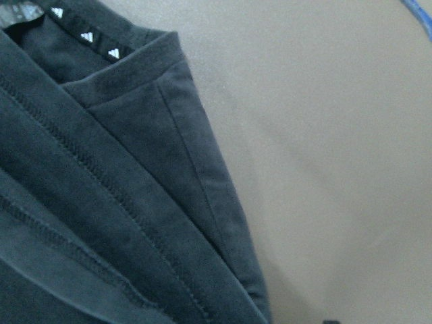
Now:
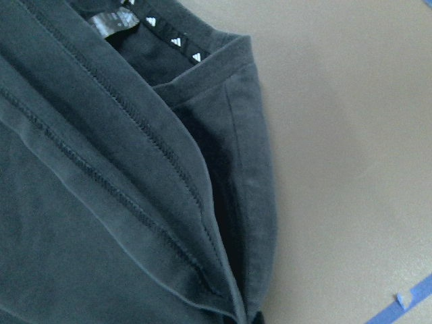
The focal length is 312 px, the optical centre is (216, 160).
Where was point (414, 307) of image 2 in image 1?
out of view
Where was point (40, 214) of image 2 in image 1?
out of view
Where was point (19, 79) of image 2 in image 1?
out of view
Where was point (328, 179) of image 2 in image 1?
[333, 247]
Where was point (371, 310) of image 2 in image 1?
out of view
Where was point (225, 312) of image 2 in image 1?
out of view
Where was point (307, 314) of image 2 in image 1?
out of view
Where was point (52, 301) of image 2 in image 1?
out of view
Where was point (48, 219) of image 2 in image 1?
out of view
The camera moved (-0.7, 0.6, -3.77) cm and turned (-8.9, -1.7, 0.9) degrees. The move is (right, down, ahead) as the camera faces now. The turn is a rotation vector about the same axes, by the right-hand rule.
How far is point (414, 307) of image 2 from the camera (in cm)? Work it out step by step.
Same point in image 1: out of view, so can't triangulate
Estimated depth ≈ 19.3 cm
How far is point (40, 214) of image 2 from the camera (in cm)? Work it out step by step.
Same point in image 1: out of view, so can't triangulate
Estimated depth ≈ 19.5 cm
